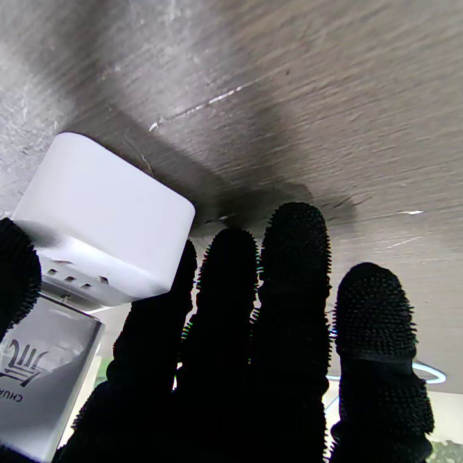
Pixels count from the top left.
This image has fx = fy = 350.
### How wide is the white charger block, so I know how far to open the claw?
4 cm

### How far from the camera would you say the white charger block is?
9 cm

